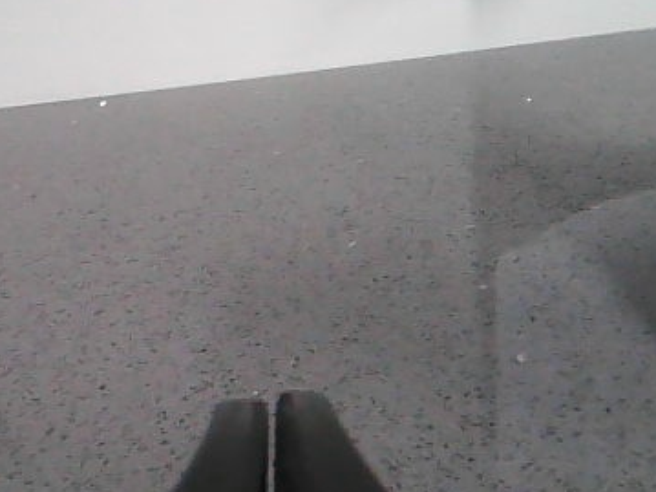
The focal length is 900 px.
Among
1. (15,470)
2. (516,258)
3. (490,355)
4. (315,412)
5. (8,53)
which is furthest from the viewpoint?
(8,53)

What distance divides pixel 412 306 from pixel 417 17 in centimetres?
34.3

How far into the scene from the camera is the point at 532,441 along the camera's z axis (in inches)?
10.13

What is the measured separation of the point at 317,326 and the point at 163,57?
35.5cm

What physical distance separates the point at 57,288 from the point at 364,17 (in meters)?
0.335

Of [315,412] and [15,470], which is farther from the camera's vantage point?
[15,470]

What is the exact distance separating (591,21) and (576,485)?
46.0cm

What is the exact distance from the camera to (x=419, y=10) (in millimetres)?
617

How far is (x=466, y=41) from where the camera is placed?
24.75 inches

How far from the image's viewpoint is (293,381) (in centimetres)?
29.1

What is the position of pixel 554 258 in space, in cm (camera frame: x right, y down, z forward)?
(8.7, 0.5, 35.4)

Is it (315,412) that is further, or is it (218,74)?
(218,74)

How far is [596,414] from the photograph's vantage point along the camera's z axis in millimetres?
267

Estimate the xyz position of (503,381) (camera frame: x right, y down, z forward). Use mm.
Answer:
(54, 42, 285)

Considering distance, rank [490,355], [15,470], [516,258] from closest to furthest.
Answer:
[15,470] < [490,355] < [516,258]

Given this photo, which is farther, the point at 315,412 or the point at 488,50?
the point at 488,50

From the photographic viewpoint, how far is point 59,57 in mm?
613

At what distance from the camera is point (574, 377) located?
28.3 centimetres

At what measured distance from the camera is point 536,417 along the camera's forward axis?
26.7 centimetres

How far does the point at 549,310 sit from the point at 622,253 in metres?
0.052

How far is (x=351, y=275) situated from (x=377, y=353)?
0.058 meters

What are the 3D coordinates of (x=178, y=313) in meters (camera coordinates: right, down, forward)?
(-0.057, 0.026, 0.337)

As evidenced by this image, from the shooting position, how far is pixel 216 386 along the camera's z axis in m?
0.293
